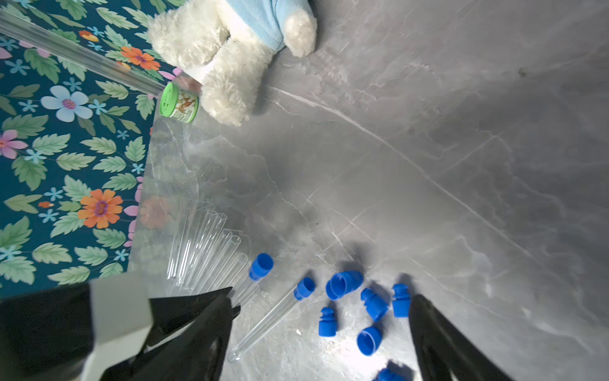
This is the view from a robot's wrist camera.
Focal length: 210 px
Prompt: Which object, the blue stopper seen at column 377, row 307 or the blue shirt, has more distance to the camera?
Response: The blue shirt

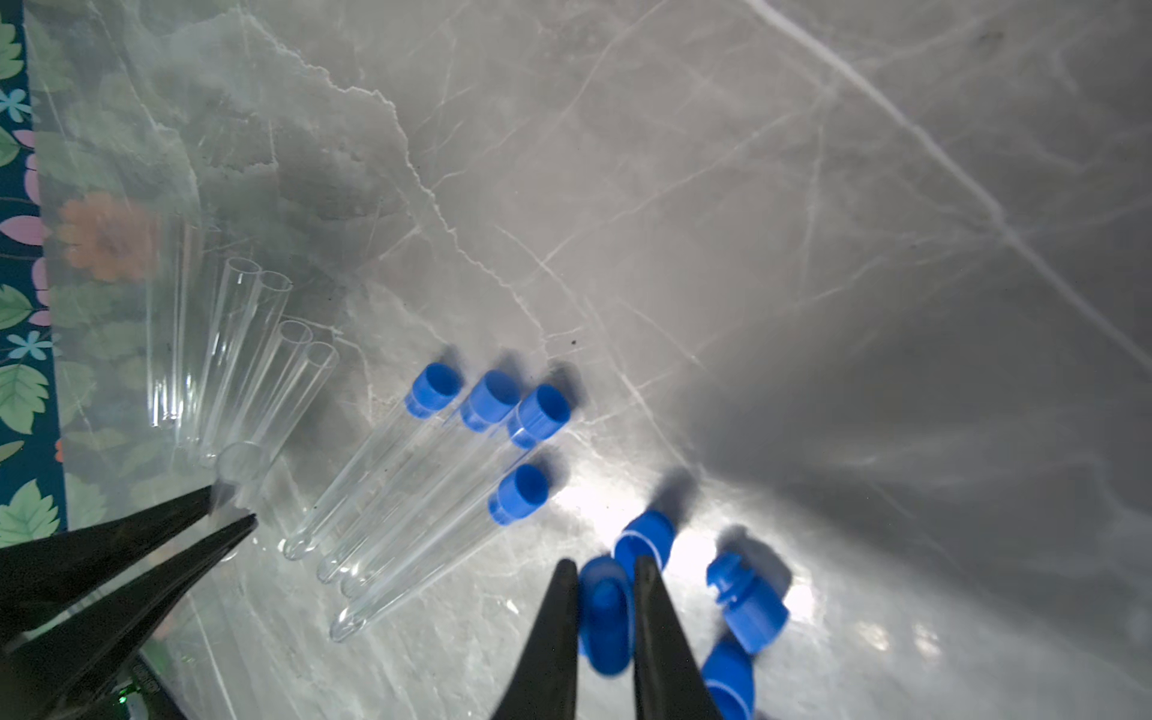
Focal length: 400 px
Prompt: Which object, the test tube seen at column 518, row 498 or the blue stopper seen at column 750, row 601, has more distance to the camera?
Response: The test tube

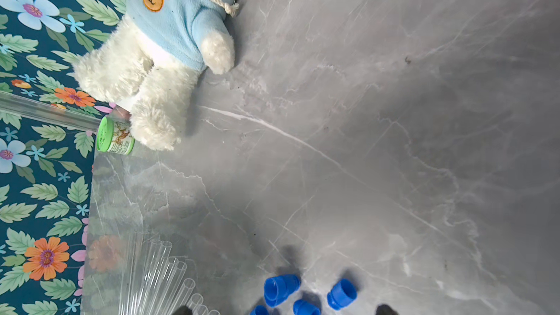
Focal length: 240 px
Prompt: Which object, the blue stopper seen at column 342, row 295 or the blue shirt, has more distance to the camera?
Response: The blue shirt

